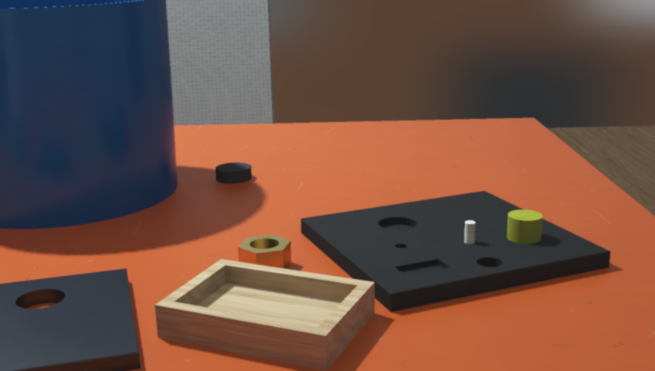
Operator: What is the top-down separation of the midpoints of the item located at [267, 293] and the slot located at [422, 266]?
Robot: 11 centimetres
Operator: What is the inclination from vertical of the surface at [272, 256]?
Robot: 0 degrees
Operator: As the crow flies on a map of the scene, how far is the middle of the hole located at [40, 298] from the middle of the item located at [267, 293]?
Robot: 14 centimetres
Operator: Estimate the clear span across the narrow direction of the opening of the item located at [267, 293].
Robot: 6 centimetres
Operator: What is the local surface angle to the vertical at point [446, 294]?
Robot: 0 degrees
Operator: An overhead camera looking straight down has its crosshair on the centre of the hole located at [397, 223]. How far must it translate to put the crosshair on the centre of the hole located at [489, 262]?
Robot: 10 centimetres
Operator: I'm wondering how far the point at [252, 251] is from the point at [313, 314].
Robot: 9 centimetres
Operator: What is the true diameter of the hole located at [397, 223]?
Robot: 3 centimetres
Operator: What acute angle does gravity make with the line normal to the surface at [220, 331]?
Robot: 90 degrees
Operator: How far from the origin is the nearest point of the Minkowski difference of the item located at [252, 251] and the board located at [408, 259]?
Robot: 3 centimetres
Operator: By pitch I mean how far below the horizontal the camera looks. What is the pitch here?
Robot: 17 degrees
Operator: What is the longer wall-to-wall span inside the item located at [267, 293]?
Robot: 9 centimetres
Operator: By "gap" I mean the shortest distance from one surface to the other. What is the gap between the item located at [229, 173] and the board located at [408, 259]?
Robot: 15 centimetres
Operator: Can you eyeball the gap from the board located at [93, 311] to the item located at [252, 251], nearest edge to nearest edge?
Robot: 7 centimetres
